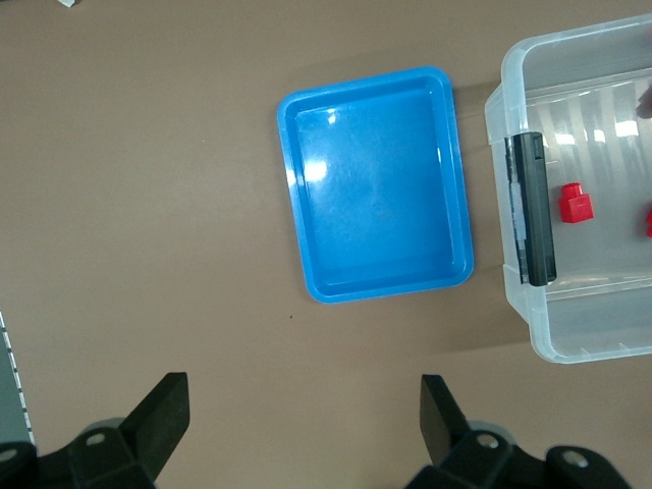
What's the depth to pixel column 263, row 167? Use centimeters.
64.1
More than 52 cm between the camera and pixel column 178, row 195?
yep
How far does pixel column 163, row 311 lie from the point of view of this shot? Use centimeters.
68.7
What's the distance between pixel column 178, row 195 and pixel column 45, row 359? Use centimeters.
40.1
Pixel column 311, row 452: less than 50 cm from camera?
nope
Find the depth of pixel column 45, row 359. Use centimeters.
71.6
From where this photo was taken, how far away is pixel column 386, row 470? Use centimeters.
69.6
